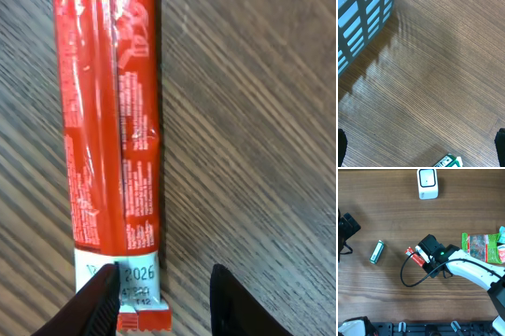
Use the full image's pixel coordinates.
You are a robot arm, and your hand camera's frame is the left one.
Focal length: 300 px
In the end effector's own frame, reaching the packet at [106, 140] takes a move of 1.7 cm to the left, 4.1 cm up and 1.3 cm forward.
